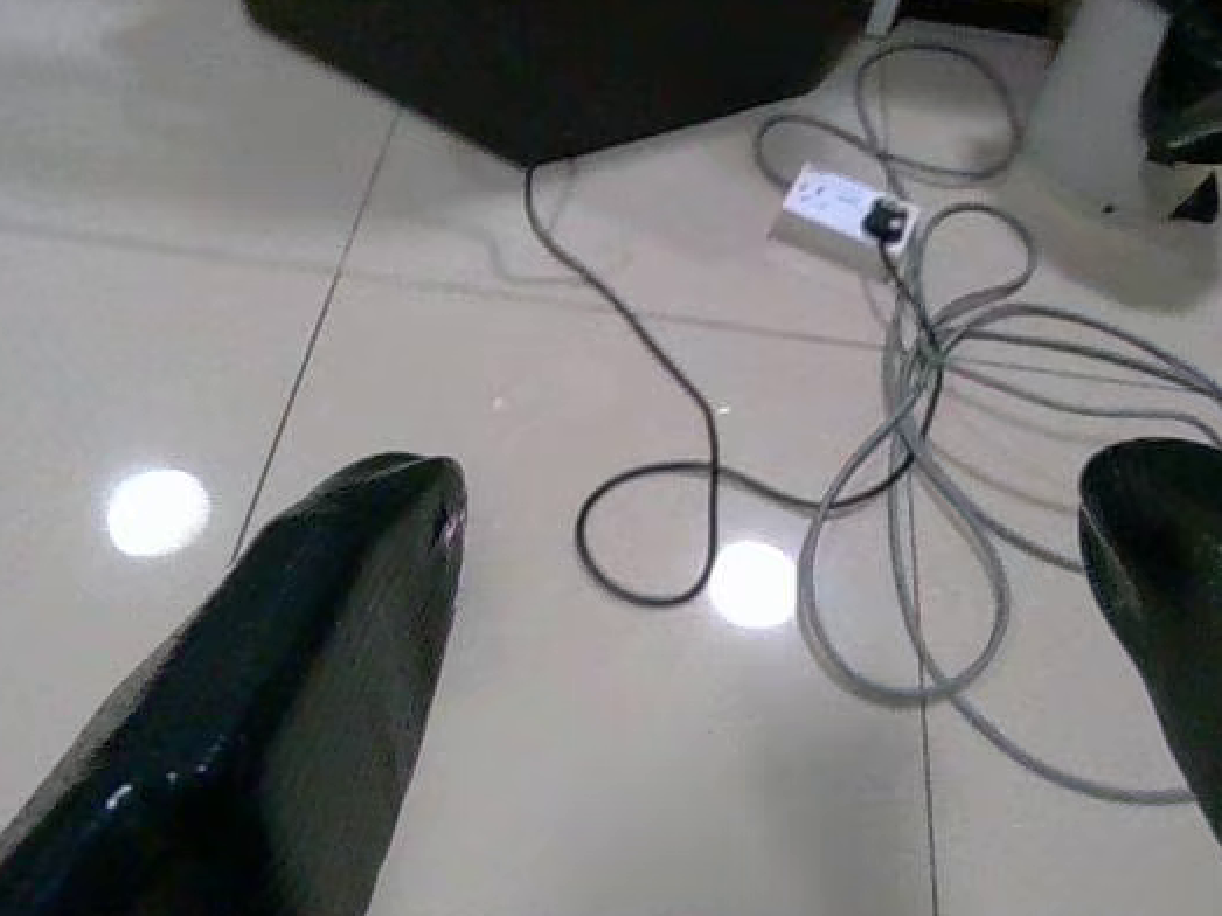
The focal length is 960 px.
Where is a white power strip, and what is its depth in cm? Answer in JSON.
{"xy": [825, 211], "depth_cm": 98.9}
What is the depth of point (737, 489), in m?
0.839
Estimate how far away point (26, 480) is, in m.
0.766
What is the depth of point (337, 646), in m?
0.068
